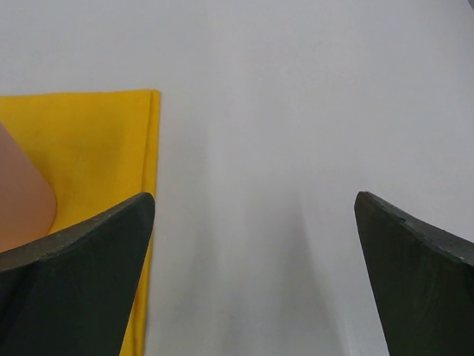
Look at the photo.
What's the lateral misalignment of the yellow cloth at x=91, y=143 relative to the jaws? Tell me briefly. About 0.121 metres left, I think.
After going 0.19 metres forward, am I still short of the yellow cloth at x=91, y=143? no
